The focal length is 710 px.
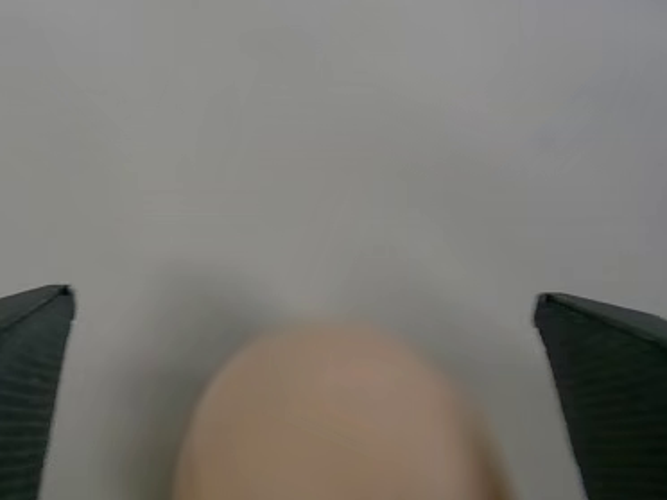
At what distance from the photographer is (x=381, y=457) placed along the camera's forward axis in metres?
0.086

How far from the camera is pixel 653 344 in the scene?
0.077m

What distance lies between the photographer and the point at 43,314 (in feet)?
0.271

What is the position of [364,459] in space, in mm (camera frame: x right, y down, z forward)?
(4, 25, 85)

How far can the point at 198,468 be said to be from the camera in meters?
0.084

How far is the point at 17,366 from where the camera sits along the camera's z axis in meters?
0.073

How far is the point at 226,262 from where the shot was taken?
0.448ft

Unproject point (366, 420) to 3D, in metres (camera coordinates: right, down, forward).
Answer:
(0.004, 0.021, 0.088)

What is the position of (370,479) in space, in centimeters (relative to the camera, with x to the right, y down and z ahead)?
(0.4, 2.7, 8.4)

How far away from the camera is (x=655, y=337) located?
0.254 feet

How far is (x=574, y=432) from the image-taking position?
89mm

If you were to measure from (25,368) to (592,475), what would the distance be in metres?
0.066

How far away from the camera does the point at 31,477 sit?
0.249 ft
